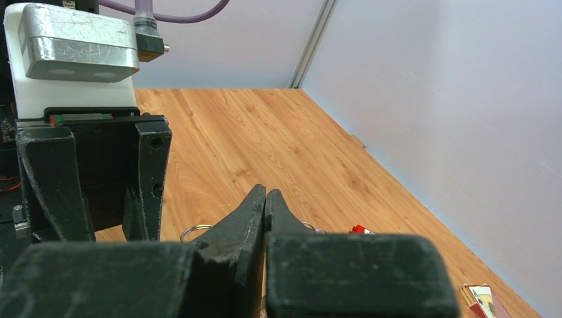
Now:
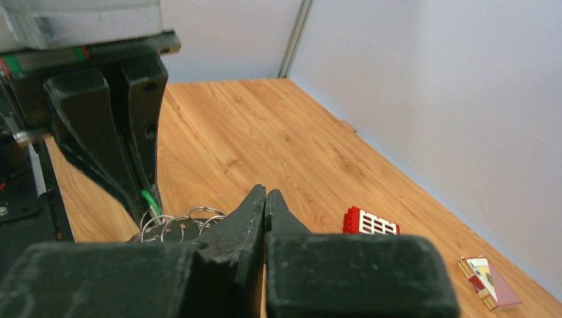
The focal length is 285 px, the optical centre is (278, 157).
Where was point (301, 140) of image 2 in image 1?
[310, 153]
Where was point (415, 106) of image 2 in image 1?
[426, 127]
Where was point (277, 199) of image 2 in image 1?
on the gripper
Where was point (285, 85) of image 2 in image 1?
[298, 96]
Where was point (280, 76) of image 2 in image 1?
[292, 86]
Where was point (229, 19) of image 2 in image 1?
[247, 28]
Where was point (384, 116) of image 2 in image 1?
[394, 134]
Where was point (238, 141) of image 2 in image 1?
[248, 151]
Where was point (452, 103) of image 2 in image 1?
[464, 127]
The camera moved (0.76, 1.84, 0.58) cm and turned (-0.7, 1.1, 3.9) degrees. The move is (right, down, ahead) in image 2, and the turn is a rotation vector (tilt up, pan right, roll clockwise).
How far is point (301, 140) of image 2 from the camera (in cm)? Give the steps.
Match in image 1: (310, 153)
Lens distortion: small
Without the rotation = (310, 153) rotated by (0.7, -1.1, -3.9) degrees = (304, 148)
Disparity in y = 148 - 140 = 8 px, too small to triangulate
Depth by eye ≈ 71.9 cm
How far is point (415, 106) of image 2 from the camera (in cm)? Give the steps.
Match in image 1: (426, 127)
Lens distortion: small
Without the rotation = (426, 127) rotated by (0.7, -1.1, -3.9) degrees = (417, 114)
Disparity in y = 114 - 106 = 8 px, too small to triangulate
Depth by eye ≈ 70.6 cm
